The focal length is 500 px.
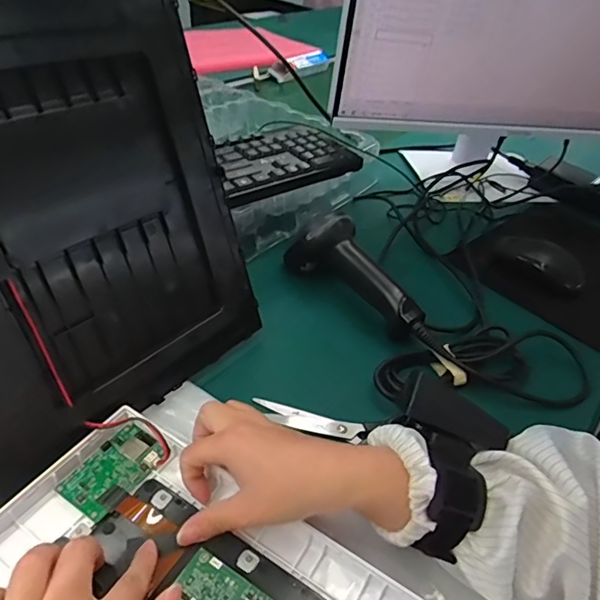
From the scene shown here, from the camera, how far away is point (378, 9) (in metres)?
0.547

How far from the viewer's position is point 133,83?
34.0 cm

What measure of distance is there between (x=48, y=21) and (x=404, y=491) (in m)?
0.345

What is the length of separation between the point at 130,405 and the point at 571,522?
0.959 feet

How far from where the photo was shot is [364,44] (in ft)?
1.869

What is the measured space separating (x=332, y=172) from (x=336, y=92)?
4.23 inches

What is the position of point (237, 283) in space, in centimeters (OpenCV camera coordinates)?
(-5.5, -1.5, 43.9)

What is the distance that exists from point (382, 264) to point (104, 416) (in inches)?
13.84

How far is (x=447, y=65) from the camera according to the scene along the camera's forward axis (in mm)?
839

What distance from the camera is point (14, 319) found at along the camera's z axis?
30.4cm

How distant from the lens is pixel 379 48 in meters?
0.577

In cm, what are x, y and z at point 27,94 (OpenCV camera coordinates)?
(-15.9, -12.0, 29.4)

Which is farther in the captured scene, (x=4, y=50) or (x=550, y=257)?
(x=550, y=257)

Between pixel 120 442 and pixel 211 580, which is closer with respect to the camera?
pixel 211 580

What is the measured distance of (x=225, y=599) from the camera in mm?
278

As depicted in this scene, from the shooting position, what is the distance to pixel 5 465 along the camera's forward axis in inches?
12.01

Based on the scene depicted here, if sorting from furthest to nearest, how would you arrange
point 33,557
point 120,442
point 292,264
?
point 292,264
point 120,442
point 33,557

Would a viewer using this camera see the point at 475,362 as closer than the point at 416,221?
Yes

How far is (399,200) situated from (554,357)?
1.049ft

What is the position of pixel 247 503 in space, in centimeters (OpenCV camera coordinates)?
(-3.1, 12.0, 29.1)

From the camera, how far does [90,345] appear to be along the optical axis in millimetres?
346

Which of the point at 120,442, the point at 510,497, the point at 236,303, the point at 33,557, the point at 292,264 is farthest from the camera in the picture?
the point at 292,264

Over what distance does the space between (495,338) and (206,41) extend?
97.4cm
